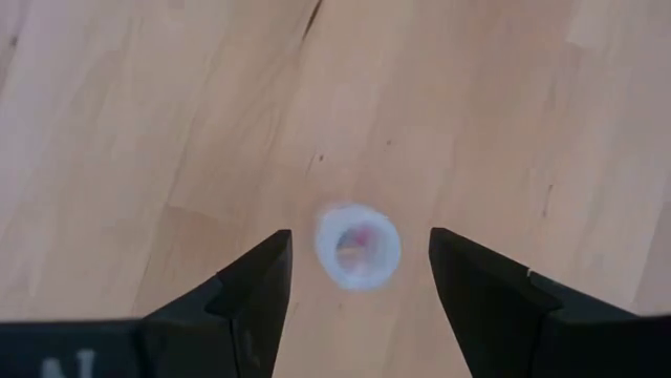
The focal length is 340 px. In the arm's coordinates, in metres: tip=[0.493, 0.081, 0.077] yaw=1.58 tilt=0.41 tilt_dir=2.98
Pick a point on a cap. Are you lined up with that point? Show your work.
Cap: pixel (358, 245)
Going straight down, the gripper lands at: (344, 227)
Gap right in the picture ≈ 0.008 m
Gap up in the picture ≈ -0.009 m
Picture right, in the arm's axes = (cos(yaw), sin(yaw)) = (cos(1.58), sin(1.58)) = (-0.009, 1.000)
Picture up, in the arm's axes = (-sin(yaw), cos(yaw)) = (-1.000, -0.009)
Move = gap right * picture right + gap up * picture up = 0.008 * (-0.009, 1.000) + (-0.009) * (-1.000, -0.009) = (0.009, 0.008) m
New position = tip + move = (0.493, 0.081) + (0.009, 0.008) = (0.502, 0.089) m
Length of the move = sqrt(0.009^2 + 0.008^2) = 0.012 m
Lined up (within 0.02 m)? 0.012 < 0.02, so yes
